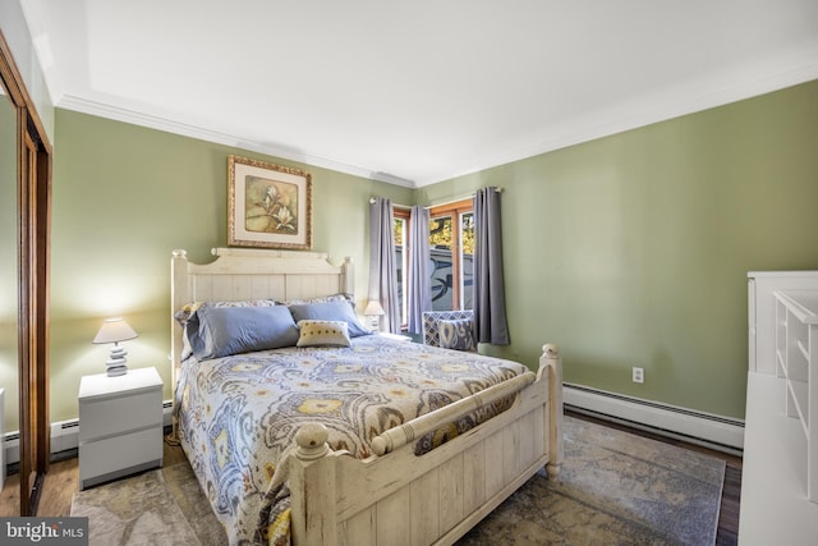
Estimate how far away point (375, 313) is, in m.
3.98
